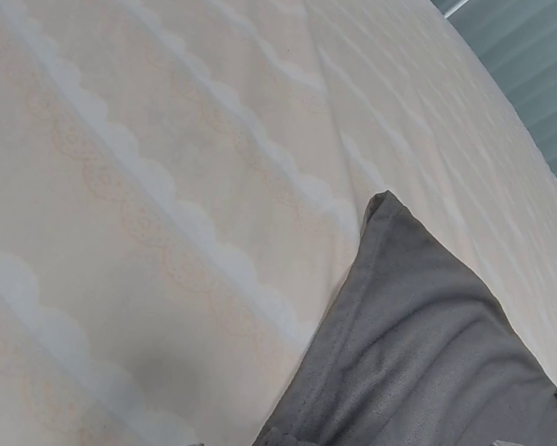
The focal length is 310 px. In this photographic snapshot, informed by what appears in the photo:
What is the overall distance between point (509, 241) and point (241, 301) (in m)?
0.41

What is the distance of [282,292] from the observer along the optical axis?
15.9cm

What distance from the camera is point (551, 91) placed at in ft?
3.42

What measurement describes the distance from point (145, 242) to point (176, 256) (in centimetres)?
1.5

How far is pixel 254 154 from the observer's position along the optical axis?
7.70 inches

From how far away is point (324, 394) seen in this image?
13.5 cm

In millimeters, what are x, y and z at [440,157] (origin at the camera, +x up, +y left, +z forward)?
(86, -187, 339)

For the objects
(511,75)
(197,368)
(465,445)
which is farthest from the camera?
(511,75)

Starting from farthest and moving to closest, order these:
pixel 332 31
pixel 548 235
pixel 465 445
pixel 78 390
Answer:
1. pixel 548 235
2. pixel 332 31
3. pixel 465 445
4. pixel 78 390

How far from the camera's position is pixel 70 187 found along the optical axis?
0.14 metres

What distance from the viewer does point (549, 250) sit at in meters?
0.49

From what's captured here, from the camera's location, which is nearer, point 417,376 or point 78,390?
point 78,390

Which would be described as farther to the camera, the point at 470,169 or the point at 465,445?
the point at 470,169

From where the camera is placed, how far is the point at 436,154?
0.34 m

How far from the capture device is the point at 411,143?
31.3cm

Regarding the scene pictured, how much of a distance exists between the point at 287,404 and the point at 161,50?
227mm

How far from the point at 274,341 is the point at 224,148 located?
11.3cm

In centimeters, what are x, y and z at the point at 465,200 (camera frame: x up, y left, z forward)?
(3.6, -22.0, 33.1)

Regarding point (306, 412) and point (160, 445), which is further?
point (306, 412)

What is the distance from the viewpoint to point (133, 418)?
0.333 feet

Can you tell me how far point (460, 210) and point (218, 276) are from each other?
0.28 meters

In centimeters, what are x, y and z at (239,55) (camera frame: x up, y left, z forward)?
(12.9, 3.3, 23.6)

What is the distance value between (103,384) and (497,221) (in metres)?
0.46
